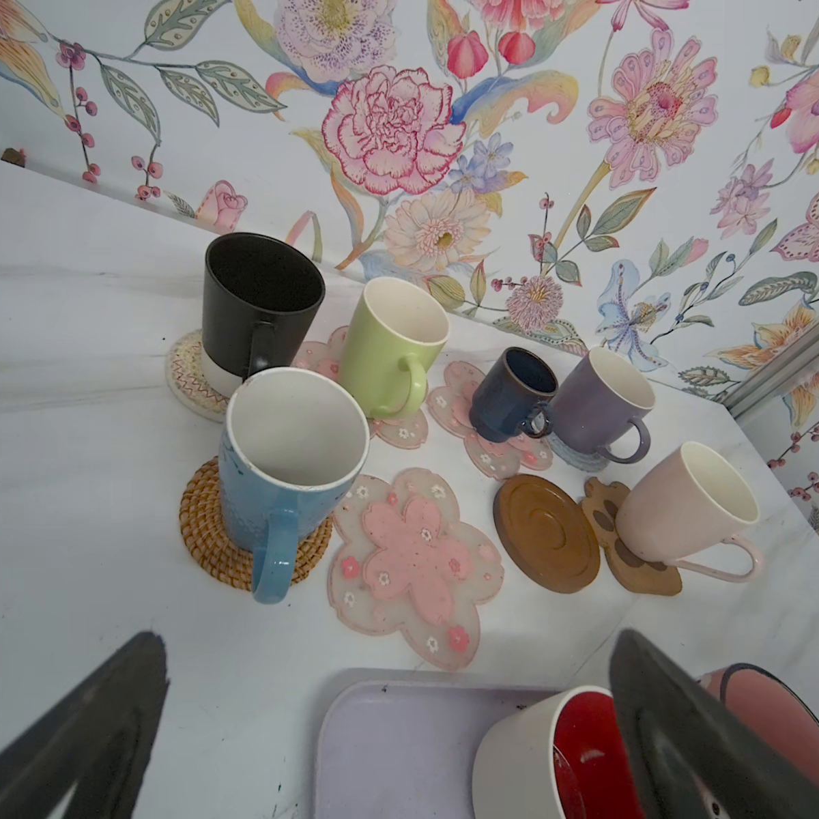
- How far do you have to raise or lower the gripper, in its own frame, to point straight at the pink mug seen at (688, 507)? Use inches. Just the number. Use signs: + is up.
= -6.8
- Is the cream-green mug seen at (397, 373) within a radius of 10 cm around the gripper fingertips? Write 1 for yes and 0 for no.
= 0
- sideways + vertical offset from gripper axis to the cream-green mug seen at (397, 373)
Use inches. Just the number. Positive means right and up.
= [0.5, -2.6]
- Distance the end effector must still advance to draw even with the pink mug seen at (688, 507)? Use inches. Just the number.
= 10.1
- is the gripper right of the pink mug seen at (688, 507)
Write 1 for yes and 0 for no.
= 0
